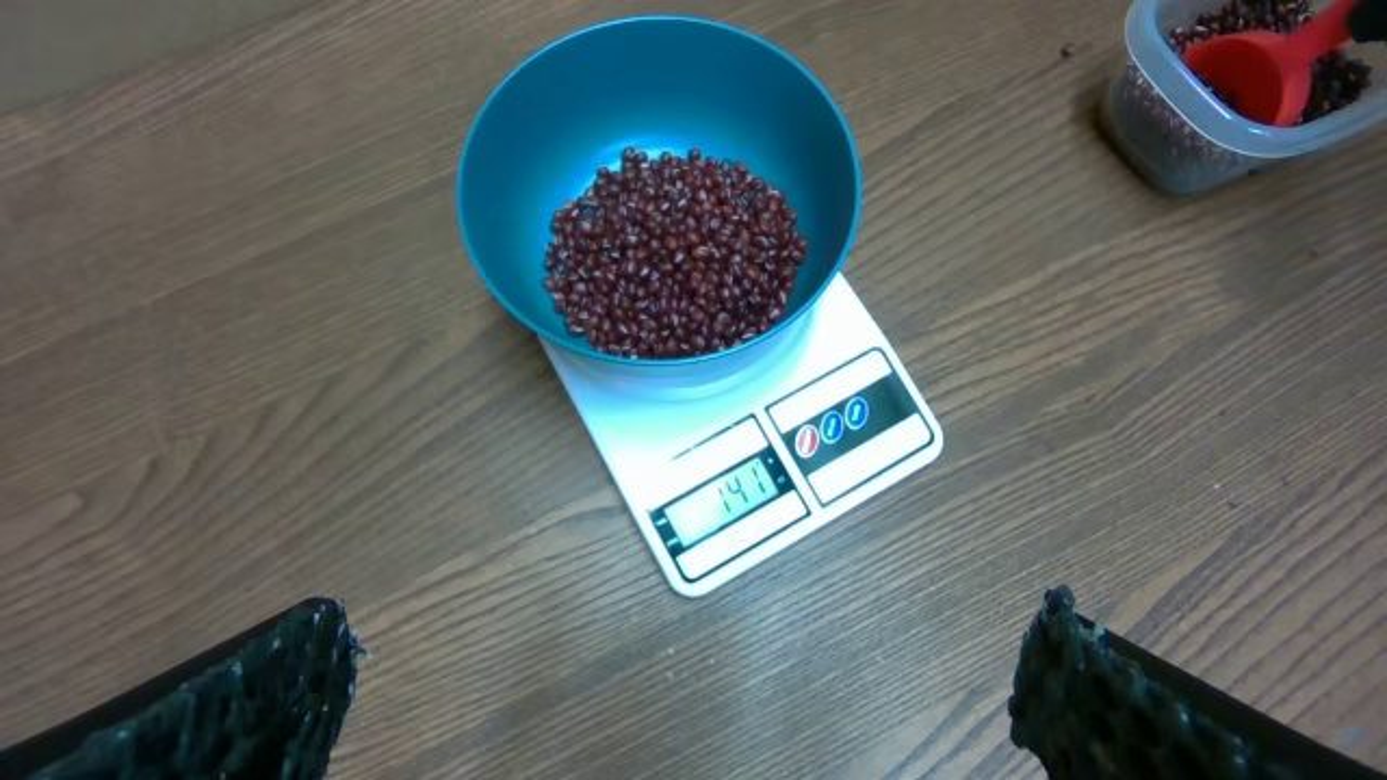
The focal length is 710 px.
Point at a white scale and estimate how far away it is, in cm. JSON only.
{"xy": [748, 445], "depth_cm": 34.1}
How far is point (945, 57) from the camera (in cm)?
44.0
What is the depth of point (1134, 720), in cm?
7.3
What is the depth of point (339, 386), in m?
0.37
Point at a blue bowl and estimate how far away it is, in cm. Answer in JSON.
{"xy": [657, 85], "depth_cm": 34.2}
